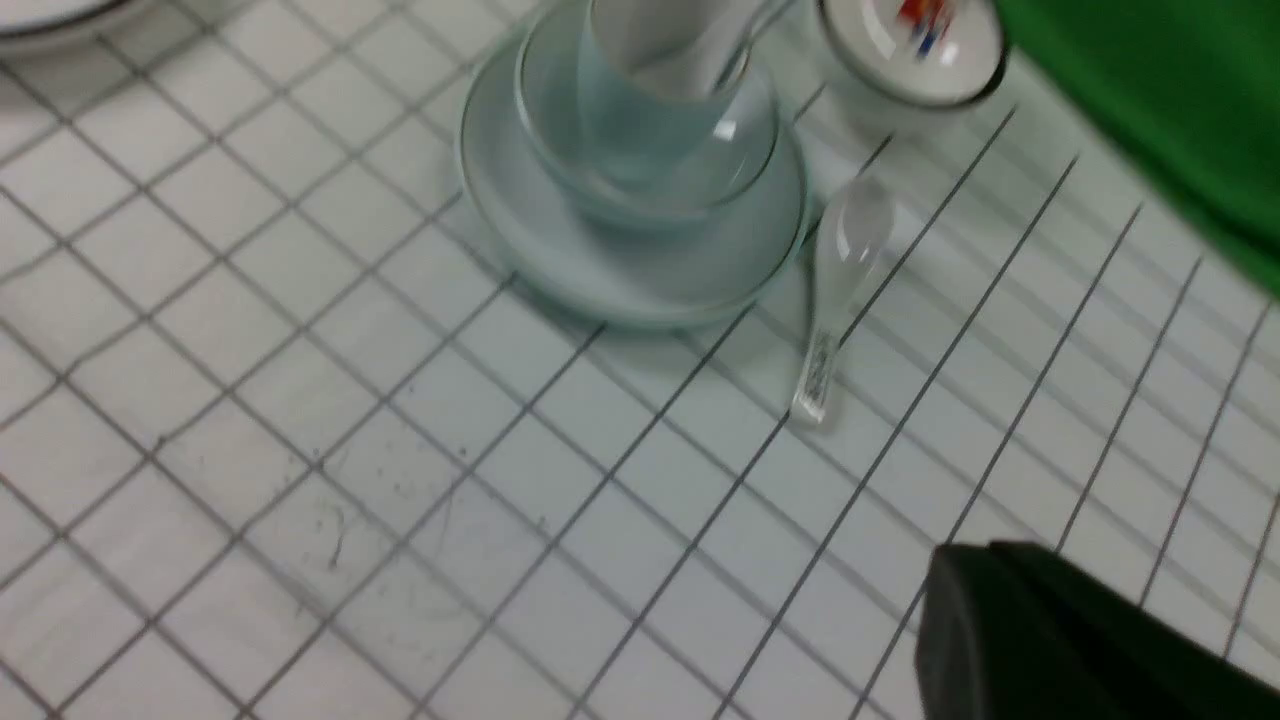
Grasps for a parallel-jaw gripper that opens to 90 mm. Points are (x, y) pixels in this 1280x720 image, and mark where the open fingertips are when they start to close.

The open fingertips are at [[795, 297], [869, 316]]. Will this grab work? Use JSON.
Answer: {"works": true}

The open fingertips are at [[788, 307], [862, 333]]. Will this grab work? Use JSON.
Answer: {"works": true}

